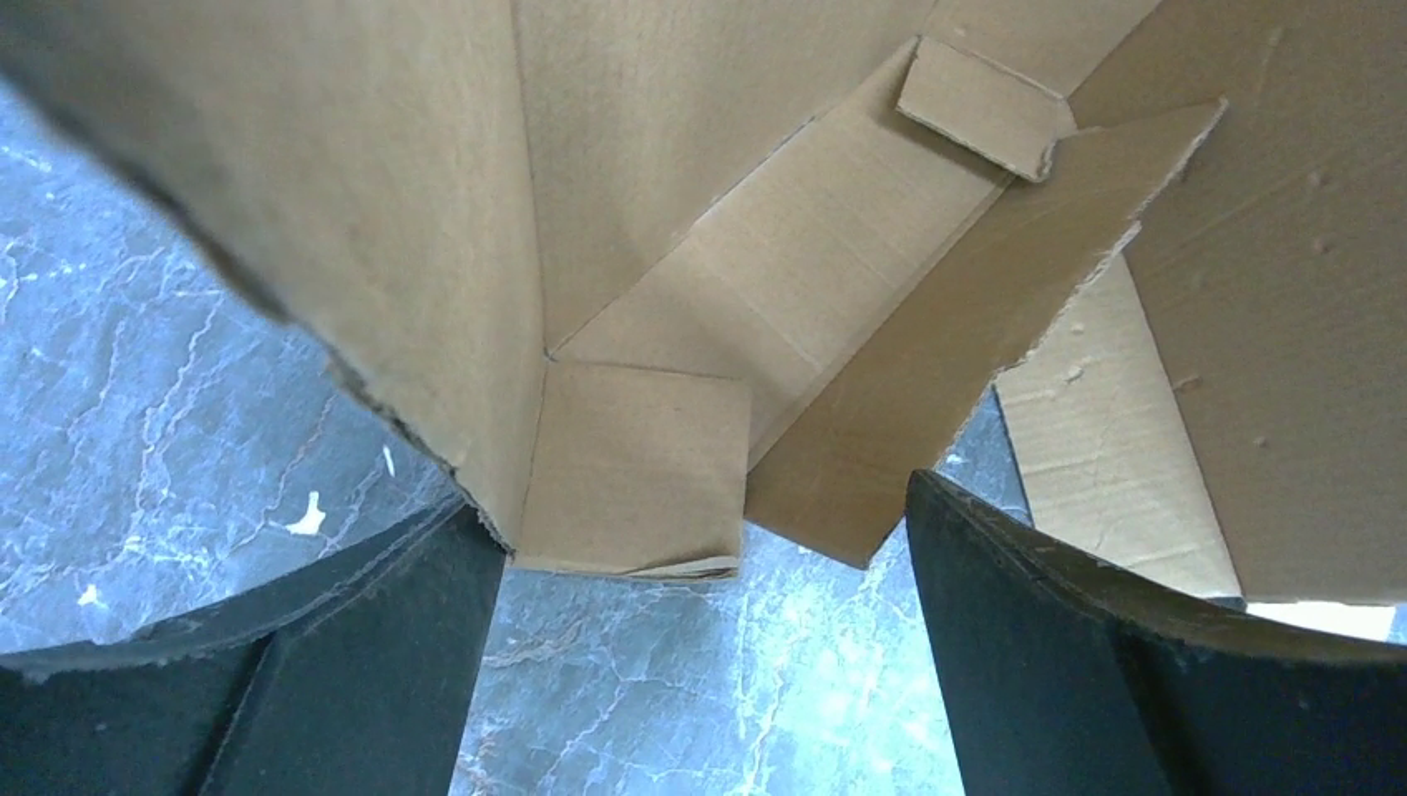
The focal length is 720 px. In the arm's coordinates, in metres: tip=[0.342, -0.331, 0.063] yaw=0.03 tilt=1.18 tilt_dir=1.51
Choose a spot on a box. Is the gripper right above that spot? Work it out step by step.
Box: at (671, 241)
Going straight down, the gripper lands at: (697, 494)
Gap right in the picture: about -0.003 m
Gap up in the picture: about 0.075 m
Picture right, in the arm's axes = (cos(yaw), sin(yaw)) = (cos(0.03), sin(0.03)) = (1.000, 0.030)
Picture up, in the arm's axes = (-sin(yaw), cos(yaw)) = (-0.030, 1.000)
Move = gap right * picture right + gap up * picture up = -0.003 * (1.000, 0.030) + 0.075 * (-0.030, 1.000) = (-0.005, 0.075) m
Target = tip + move = (0.342, -0.331) + (-0.005, 0.075) = (0.337, -0.256) m
Distance to move = sqrt((-0.005)^2 + 0.075^2) = 0.075 m
Lined up (within 0.02 m)? 0.075 >= 0.02, so no
